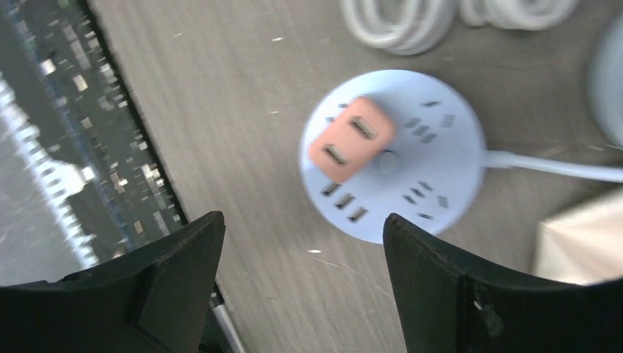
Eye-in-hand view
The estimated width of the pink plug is 0.025 meters.
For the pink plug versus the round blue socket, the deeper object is the round blue socket.
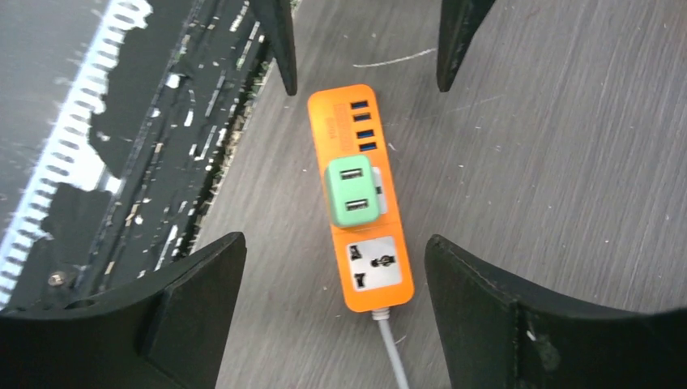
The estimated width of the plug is 0.028 meters.
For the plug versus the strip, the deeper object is the strip.
